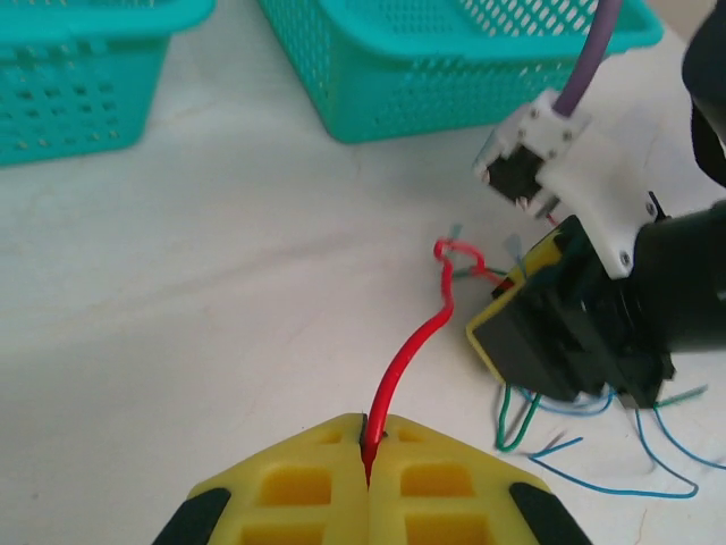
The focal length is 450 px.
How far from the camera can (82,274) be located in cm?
21.8

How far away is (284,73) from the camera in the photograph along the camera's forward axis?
0.329 metres

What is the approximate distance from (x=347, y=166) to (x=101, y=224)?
15.2 centimetres

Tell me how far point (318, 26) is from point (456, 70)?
0.270 ft

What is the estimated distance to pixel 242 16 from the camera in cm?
34.7

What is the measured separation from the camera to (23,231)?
219mm

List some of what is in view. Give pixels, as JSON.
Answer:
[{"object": "red cable", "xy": [414, 346]}]

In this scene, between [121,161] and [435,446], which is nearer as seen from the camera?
[435,446]

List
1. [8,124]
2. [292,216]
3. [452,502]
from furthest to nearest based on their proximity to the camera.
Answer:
[292,216], [8,124], [452,502]

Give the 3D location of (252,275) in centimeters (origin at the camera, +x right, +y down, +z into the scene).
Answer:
(-6.1, 0.2, 24.4)

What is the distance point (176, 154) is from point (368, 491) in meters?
0.254

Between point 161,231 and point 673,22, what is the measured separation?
774mm

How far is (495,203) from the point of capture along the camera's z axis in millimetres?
326

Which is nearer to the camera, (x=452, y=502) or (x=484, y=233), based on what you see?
(x=452, y=502)

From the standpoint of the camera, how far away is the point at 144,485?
183 millimetres

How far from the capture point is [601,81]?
1.521 feet

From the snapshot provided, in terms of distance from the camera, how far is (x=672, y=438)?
270 mm

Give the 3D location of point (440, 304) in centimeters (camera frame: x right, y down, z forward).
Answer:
(4.6, 2.0, 26.9)
